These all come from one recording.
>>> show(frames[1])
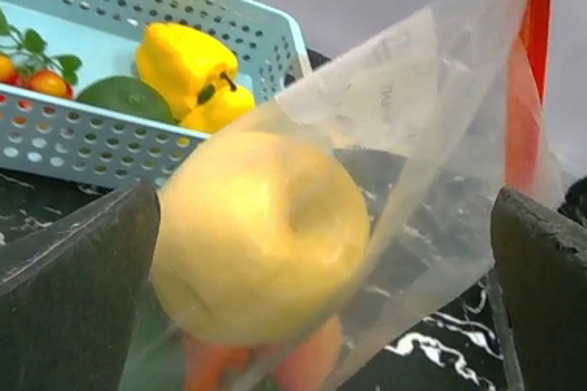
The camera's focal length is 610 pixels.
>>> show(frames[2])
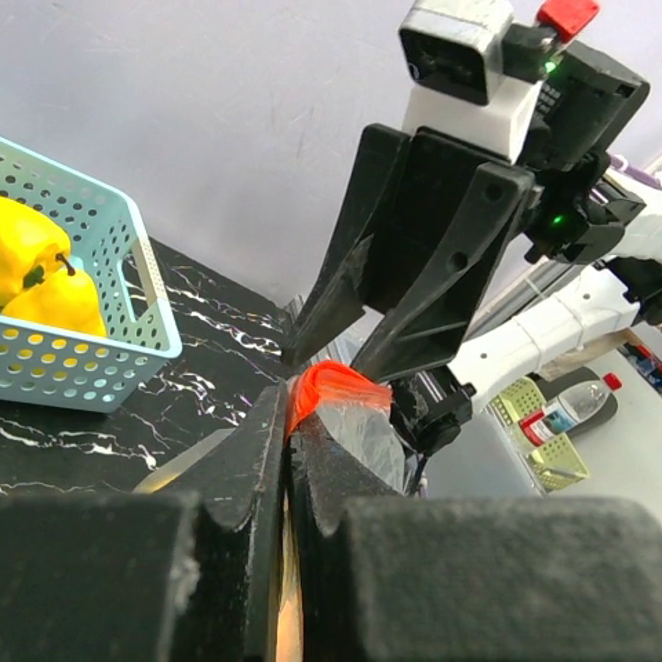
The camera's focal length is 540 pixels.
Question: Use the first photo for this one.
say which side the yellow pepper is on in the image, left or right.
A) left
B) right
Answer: A

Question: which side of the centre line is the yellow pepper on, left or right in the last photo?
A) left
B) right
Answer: A

